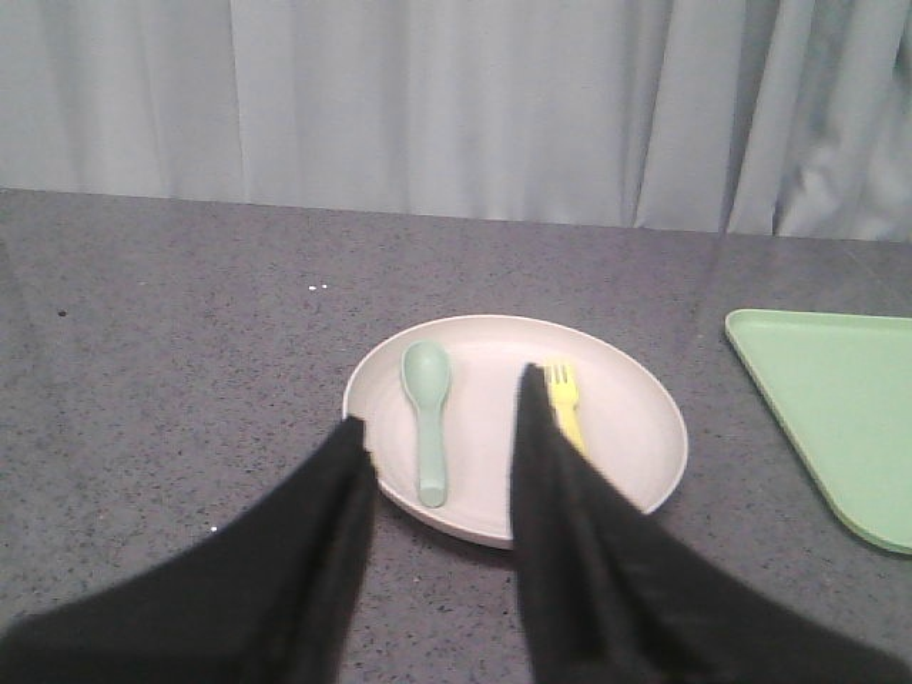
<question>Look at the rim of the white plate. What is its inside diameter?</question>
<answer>205 mm</answer>
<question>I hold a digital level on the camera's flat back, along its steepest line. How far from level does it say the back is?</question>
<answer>56°</answer>
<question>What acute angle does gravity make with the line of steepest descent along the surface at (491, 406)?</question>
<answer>85°</answer>
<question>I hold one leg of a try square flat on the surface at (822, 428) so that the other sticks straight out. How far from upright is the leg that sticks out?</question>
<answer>1°</answer>
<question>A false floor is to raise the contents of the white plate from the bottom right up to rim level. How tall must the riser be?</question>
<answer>30 mm</answer>
